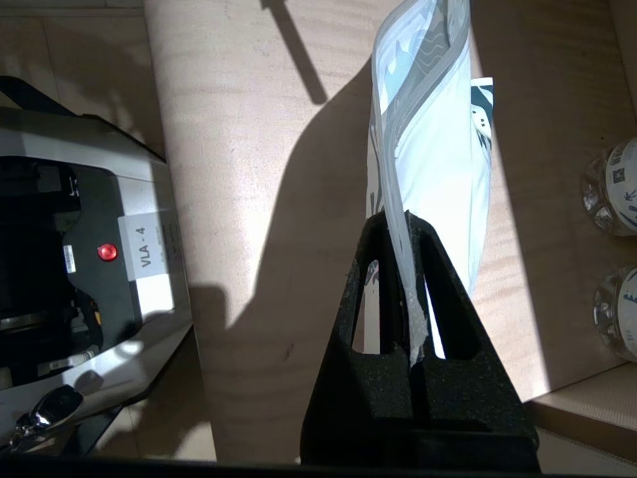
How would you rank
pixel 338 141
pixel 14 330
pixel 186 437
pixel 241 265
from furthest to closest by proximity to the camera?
pixel 186 437 > pixel 14 330 > pixel 338 141 > pixel 241 265

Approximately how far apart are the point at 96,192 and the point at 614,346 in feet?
2.313

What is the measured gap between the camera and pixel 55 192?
71.5 centimetres

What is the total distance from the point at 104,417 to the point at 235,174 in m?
0.593

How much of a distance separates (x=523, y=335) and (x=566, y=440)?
0.218ft

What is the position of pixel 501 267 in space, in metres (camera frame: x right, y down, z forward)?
(0.124, 0.019, 0.276)

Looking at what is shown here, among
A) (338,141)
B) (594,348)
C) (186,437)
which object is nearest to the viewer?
(338,141)

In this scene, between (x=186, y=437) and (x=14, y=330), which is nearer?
(x=14, y=330)

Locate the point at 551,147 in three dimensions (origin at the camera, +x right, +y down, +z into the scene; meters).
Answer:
(0.174, -0.068, 0.303)

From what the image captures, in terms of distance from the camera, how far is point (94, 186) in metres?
0.698

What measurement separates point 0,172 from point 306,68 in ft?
2.074

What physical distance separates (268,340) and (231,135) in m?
0.113

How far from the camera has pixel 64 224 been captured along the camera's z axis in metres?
0.704

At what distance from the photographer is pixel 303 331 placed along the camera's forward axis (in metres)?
0.236

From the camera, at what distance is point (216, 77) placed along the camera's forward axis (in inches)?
9.64

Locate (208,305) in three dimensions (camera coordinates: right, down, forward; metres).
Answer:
(-0.058, 0.035, 0.236)

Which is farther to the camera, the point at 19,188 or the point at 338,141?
the point at 19,188

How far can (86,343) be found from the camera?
729 mm

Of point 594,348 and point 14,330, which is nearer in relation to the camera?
point 594,348

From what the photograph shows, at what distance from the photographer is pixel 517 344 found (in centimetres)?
27.1

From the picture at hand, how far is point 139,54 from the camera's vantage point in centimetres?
98.6

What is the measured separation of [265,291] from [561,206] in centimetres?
22.2

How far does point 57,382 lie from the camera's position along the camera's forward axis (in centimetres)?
64.0
